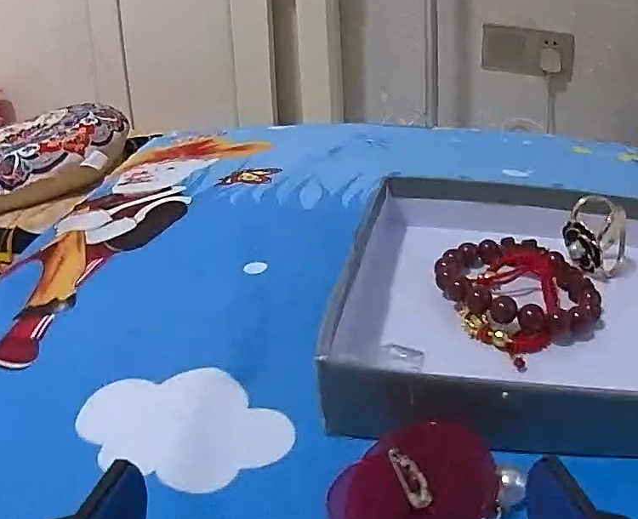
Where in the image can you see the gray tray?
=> (595, 422)
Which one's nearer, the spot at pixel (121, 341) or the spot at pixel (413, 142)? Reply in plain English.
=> That's the spot at pixel (121, 341).
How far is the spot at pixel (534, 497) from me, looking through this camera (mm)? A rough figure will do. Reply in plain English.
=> It's 101 mm away.
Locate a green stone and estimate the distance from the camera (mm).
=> I don't see any green stone in this image.
